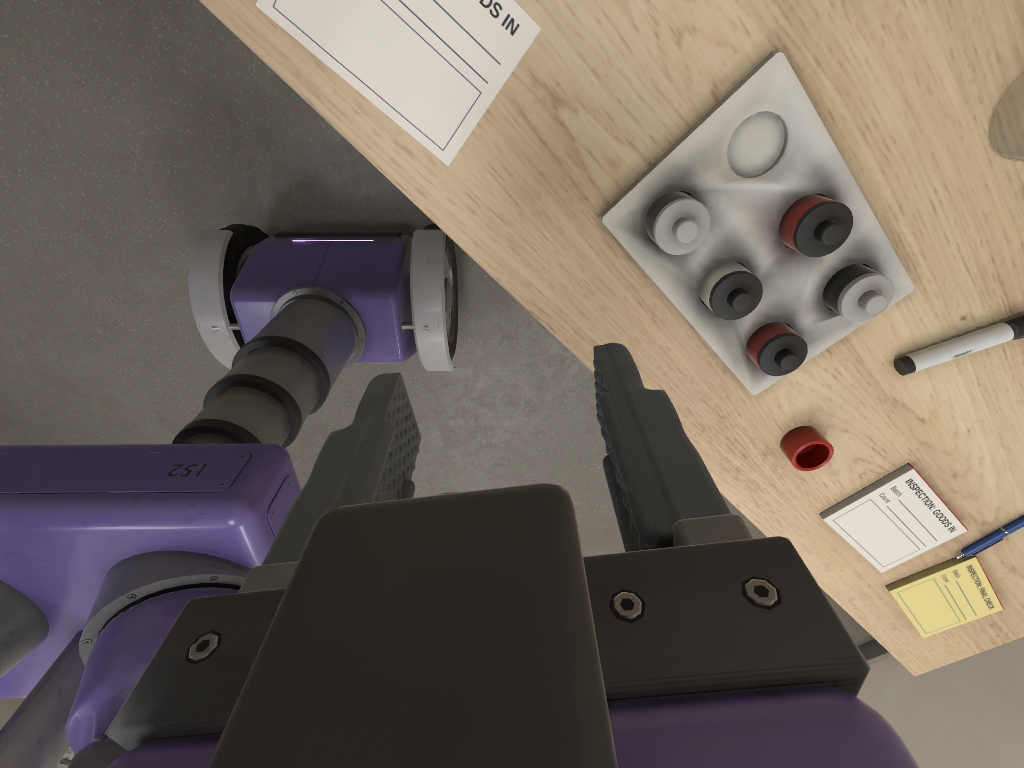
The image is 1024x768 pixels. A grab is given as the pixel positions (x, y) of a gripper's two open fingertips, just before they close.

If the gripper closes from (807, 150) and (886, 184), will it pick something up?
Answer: No

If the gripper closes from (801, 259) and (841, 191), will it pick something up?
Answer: Yes

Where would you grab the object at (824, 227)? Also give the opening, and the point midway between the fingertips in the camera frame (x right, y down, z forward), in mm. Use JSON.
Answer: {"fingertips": [[786, 262], [840, 184]], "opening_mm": 61, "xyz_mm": [226, -119, 353]}

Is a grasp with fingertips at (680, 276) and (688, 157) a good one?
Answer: Yes

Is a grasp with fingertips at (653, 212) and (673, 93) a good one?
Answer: No

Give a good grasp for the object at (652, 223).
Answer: [[646, 255], [704, 185]]

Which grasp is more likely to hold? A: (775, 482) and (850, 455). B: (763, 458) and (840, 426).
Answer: B

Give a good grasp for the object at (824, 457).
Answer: [[774, 459], [830, 426]]

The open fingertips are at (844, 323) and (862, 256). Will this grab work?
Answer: Yes

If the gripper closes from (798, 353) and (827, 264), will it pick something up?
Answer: No

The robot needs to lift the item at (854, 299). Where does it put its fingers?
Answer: [[825, 322], [884, 258]]

